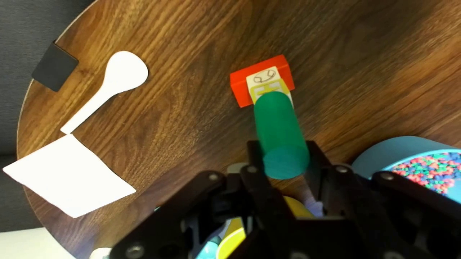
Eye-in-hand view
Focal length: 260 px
Would a student be correct in claiming the camera is closer to the green cylinder located at x=285, y=152 than to the orange block located at x=277, y=61?
yes
If an editor dragged the two together until they overlapped, respecting occlusion by depth, which of the green cylinder located at x=285, y=152 or the orange block located at x=277, y=61 would stay fully visible?
the green cylinder
